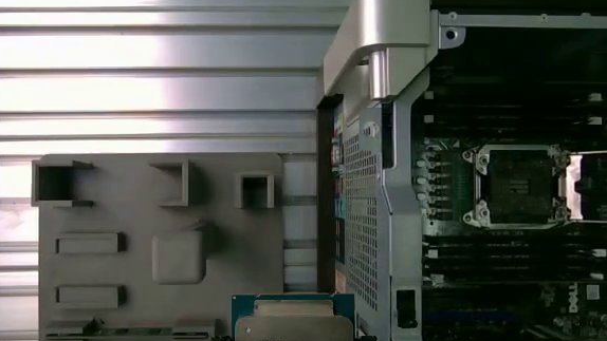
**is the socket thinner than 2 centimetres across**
no

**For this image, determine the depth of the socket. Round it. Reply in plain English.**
Looks like 37 centimetres.

